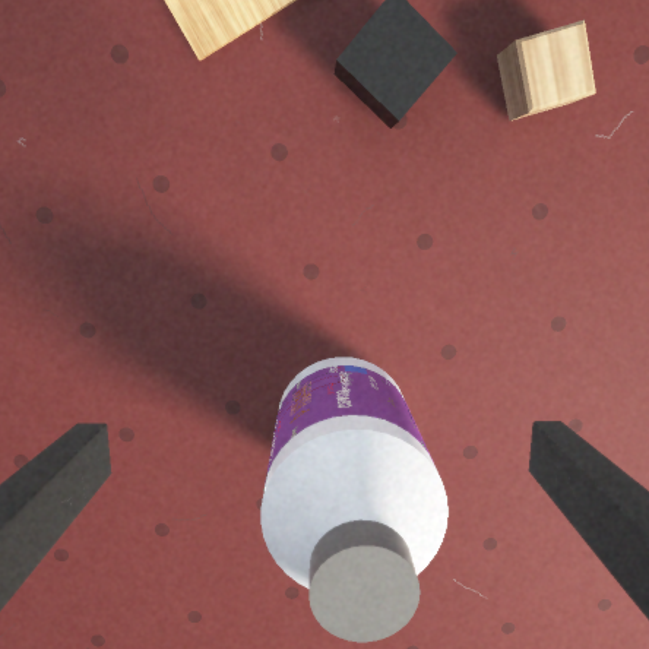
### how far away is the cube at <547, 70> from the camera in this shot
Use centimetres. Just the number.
23.0

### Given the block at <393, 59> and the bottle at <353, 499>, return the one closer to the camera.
bottle

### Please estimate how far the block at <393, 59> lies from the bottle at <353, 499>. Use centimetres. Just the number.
16.4

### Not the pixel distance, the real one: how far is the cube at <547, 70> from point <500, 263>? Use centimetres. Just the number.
8.1

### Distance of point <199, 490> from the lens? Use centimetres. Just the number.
29.2

